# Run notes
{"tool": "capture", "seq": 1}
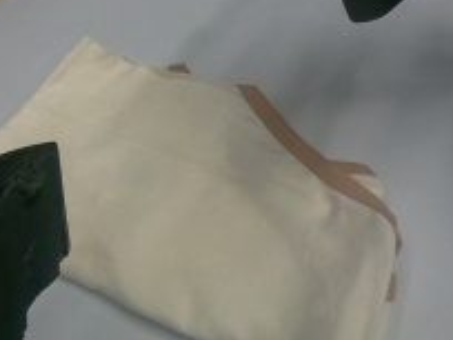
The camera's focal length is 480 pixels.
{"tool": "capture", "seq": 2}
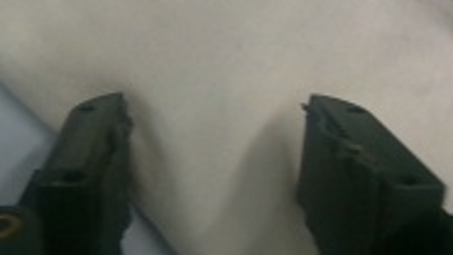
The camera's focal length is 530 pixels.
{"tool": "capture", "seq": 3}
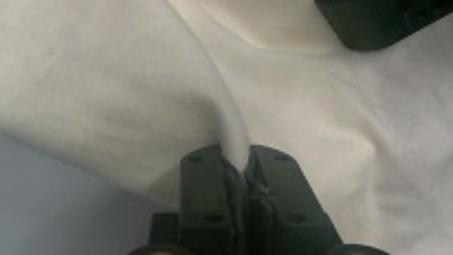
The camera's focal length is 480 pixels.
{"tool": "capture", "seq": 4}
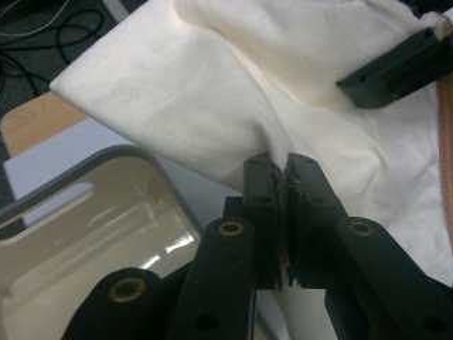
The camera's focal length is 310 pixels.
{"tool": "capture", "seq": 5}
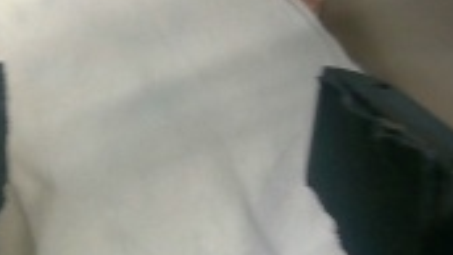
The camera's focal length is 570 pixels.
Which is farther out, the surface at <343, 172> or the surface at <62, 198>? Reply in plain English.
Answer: Looks like the surface at <62, 198>.
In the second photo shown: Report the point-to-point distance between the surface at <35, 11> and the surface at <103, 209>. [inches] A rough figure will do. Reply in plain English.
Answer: About 2 inches.
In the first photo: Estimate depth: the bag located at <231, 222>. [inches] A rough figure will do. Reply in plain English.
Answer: 9 inches, roughly.
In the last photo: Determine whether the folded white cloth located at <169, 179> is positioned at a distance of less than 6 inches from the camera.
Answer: No
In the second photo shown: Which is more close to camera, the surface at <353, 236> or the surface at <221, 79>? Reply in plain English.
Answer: Closer: the surface at <353, 236>
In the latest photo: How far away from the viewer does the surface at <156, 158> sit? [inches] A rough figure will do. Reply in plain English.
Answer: Roughly 9 inches from the viewpoint.
